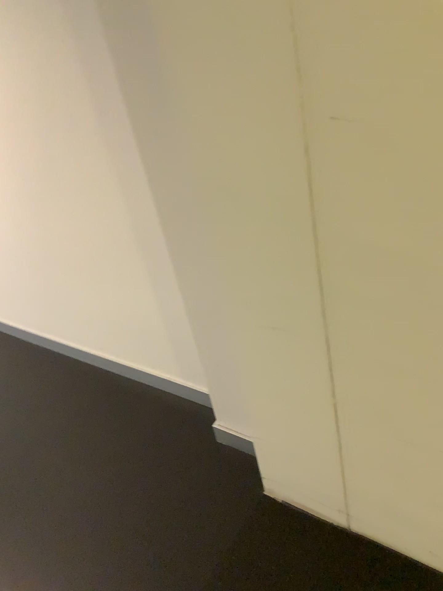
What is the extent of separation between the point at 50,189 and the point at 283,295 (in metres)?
1.13

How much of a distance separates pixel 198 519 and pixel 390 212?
117 centimetres

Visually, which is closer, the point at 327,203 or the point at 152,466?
the point at 327,203

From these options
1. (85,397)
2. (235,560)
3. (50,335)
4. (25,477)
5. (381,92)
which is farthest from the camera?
(50,335)

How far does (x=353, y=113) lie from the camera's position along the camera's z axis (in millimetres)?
772

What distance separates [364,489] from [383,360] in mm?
460

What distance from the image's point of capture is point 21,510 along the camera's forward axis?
68.1 inches

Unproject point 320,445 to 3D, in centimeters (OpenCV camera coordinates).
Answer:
(26, 40, 128)

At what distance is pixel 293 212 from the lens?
941mm

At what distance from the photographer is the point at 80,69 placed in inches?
54.9

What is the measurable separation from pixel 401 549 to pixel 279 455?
1.31 ft

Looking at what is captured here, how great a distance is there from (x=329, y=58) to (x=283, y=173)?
214mm

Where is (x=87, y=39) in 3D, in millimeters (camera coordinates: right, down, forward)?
(-360, -680, 1317)

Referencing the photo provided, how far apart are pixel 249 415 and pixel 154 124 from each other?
82 cm

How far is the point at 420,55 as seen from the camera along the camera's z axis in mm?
678

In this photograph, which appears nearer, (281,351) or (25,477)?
(281,351)

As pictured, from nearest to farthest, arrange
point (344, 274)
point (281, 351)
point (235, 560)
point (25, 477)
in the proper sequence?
1. point (344, 274)
2. point (281, 351)
3. point (235, 560)
4. point (25, 477)

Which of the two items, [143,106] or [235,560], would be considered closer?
[143,106]

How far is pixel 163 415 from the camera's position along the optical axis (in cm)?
198

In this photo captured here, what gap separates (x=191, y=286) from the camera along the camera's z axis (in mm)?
1428

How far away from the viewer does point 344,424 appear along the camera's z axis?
1189 mm

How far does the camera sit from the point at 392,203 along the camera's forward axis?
81 centimetres

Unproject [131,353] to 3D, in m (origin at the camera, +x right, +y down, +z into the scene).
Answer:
(-0.39, 0.25, 2.11)
